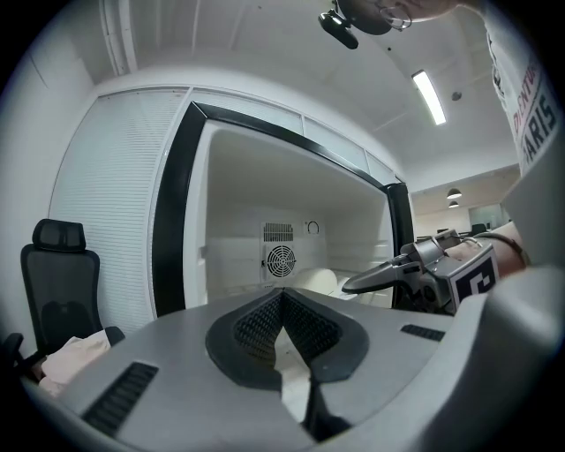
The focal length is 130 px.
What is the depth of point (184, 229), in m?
0.075
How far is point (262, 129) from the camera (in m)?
0.115
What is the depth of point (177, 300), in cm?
6.6
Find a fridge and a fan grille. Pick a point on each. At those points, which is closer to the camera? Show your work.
Fridge: at (177, 221), depth ≈ 7.4 cm
Fan grille: at (280, 259), depth ≈ 32.5 cm
Compare the depths: 7.4 < 32.5
Closer: fridge
